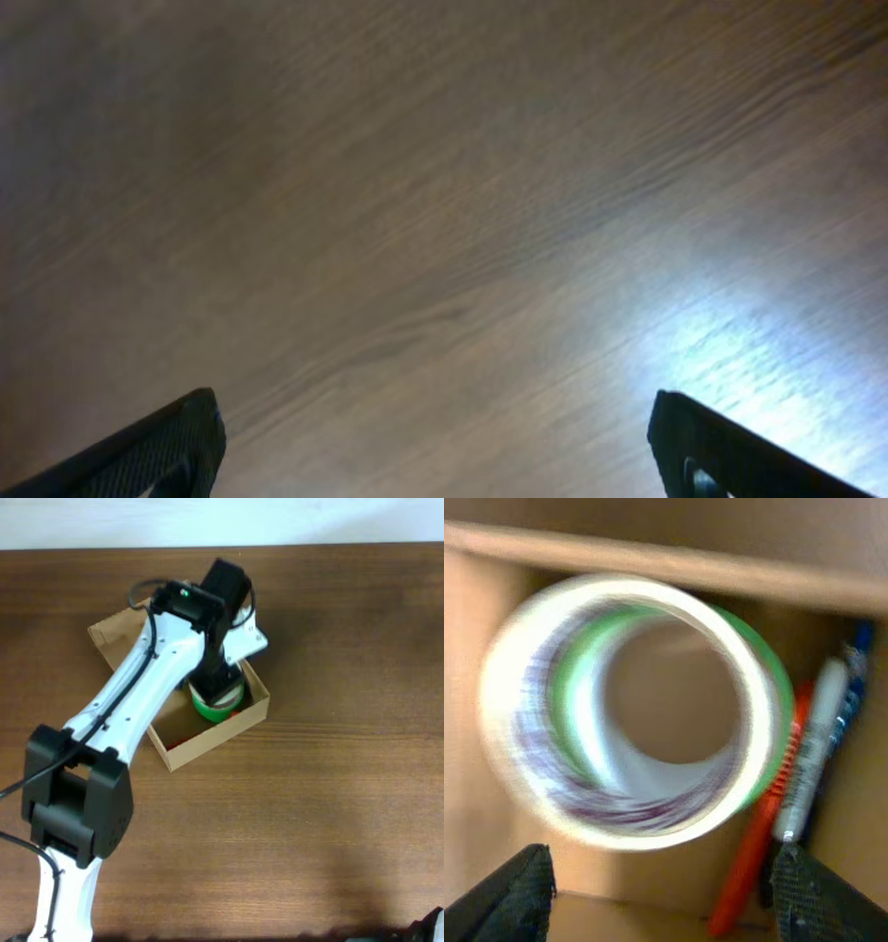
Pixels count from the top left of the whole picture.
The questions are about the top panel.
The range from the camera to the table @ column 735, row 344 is 29.8 cm.
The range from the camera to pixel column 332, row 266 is 30.5 cm.
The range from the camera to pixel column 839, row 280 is 29.0 cm.
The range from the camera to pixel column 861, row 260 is 28.8 cm.
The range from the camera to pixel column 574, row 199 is 29.3 cm.
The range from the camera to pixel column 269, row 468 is 32.3 cm.
